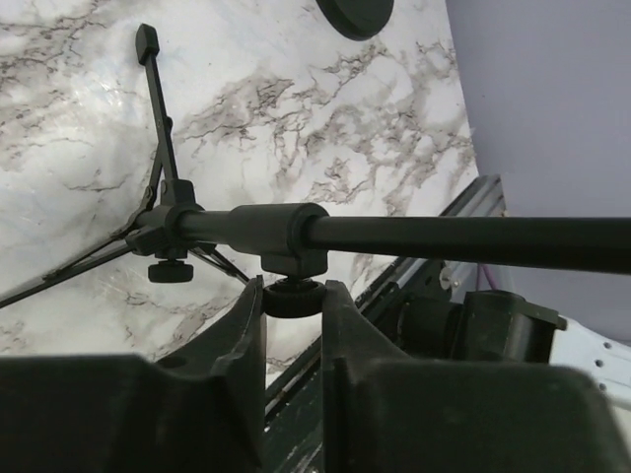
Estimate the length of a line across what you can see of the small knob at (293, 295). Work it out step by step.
True size ~ 1.3 cm
Endpoints: (291, 318), (295, 278)
Size in the image = sqrt((295 - 291)**2 + (318 - 278)**2) = 40 px
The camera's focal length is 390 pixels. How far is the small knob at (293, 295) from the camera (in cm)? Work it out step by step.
Distance from the camera = focal length * true size / size in the image = 390 * 1.3 / 40 = 12.7 cm
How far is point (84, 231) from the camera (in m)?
0.214
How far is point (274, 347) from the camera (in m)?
0.315
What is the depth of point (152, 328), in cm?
24.4
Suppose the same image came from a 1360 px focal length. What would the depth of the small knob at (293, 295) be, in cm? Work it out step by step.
Distance from the camera = focal length * true size / size in the image = 1360 * 1.3 / 40 = 44.2 cm
